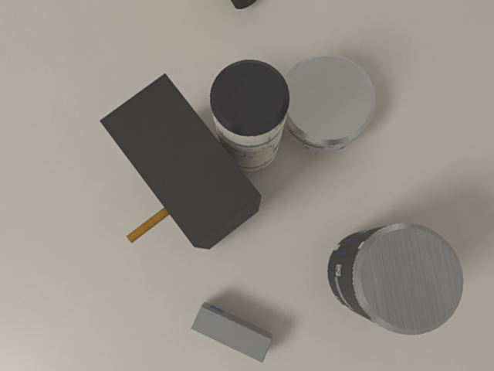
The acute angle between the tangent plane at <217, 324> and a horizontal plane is 0 deg.
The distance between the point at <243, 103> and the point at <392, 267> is 5.8 inches.
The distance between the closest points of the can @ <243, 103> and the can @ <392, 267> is 3.8 inches.
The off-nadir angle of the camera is 9 deg.
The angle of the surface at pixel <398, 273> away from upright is 90 deg.
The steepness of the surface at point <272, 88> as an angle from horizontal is 0 deg.
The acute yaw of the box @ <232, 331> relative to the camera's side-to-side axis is 24 deg.
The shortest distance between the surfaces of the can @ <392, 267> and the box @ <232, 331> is 2.6 inches.
